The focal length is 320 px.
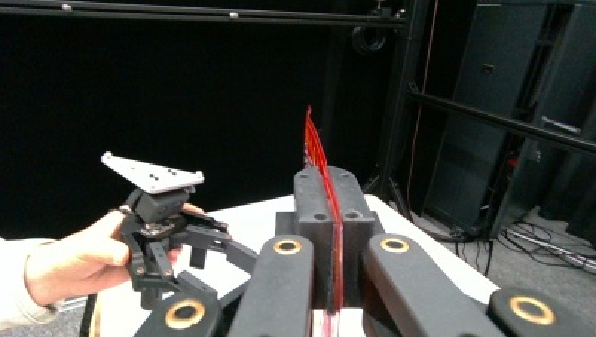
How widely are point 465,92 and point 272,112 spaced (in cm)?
93.9

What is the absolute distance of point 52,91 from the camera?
0.996 m

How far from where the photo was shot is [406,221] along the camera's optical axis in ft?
2.247

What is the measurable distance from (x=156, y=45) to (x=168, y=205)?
3.111ft

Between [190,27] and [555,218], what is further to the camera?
[555,218]

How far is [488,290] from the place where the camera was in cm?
51.6

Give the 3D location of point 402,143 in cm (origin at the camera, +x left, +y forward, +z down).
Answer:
(-51.7, 161.3, -12.6)

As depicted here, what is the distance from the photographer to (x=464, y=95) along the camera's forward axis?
1562mm

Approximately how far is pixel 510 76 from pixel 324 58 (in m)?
0.799

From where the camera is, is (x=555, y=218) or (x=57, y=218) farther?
(x=555, y=218)

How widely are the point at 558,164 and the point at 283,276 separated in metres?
2.200

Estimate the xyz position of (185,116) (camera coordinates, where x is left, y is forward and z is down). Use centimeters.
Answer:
(42.6, 121.5, -19.6)

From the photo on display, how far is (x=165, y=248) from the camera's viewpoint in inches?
12.47

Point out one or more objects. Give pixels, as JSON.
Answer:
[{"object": "bag", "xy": [317, 152]}]

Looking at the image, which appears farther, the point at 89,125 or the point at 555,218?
the point at 555,218

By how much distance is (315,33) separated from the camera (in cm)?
132.9

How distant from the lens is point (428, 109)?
149.7cm

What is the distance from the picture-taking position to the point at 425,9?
1.349 meters
